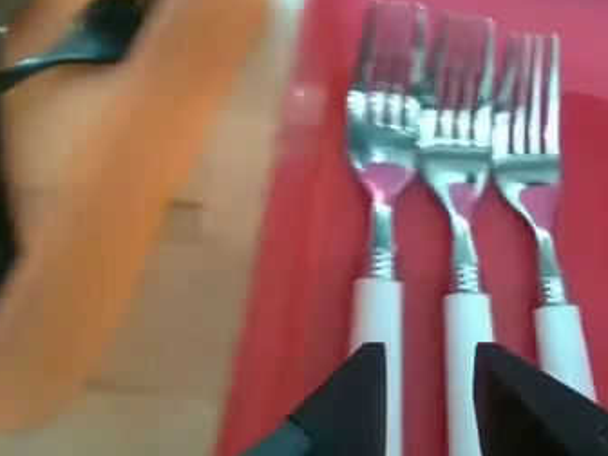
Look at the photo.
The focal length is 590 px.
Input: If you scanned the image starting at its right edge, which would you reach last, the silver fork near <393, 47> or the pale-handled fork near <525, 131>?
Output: the silver fork
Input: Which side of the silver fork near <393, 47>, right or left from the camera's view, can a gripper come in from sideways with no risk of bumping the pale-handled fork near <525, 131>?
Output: left
